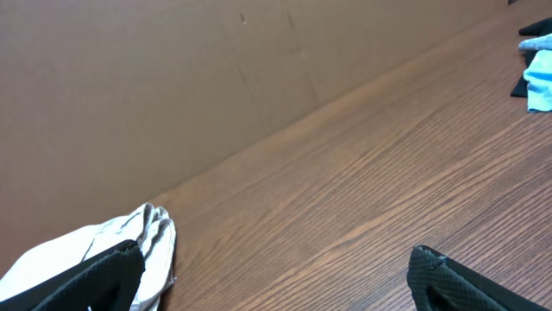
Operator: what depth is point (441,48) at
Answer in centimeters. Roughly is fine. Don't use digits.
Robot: Seventy-two centimetres.
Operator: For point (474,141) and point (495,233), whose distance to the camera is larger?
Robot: Point (474,141).
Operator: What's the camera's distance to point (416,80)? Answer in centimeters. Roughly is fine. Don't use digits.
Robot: Sixty-one centimetres.
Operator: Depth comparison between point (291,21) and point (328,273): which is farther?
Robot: Point (291,21).
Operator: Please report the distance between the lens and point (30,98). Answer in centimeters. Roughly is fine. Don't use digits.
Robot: Forty-nine centimetres.
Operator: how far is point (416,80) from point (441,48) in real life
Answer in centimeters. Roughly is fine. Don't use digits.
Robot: Twenty centimetres.
